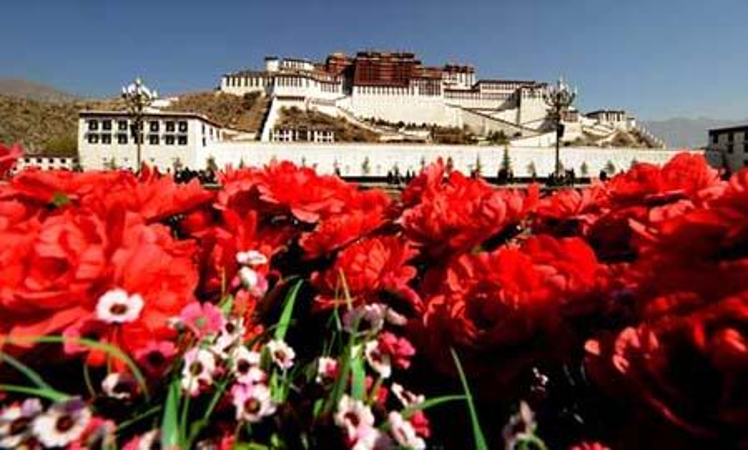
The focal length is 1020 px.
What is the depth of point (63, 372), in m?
1.05
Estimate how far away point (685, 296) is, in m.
1.04
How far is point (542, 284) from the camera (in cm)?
106.4
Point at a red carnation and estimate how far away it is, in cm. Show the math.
Position in the image: (368, 273)
Opposite edges: (314, 286), (414, 254)
Size in pixels = sqrt((414 - 314)^2 + (286 - 254)^2) = 105 px
True size: about 11.0 cm
Distance = focal length * true size / size in pixels = 1020 * 11.0 / 105 = 106.9 cm
